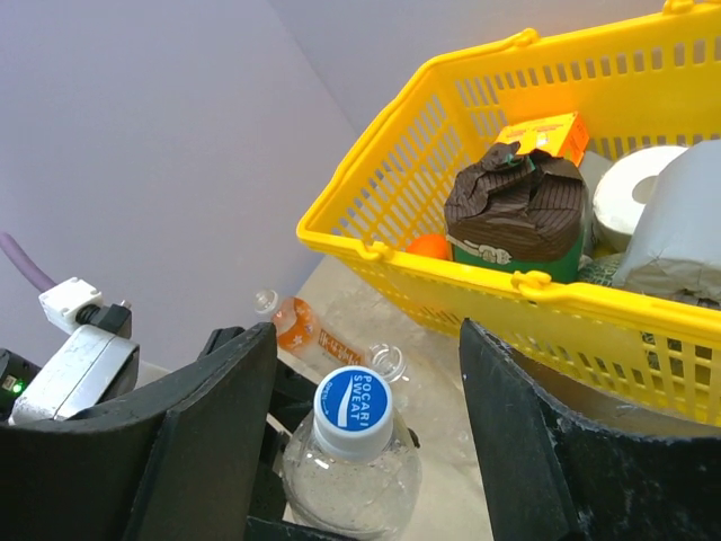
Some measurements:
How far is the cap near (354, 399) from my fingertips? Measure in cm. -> 3.4 cm
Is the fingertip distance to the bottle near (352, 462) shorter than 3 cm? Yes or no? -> No
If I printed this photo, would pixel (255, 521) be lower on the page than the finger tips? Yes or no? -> Yes
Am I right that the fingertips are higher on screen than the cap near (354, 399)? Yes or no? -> Yes
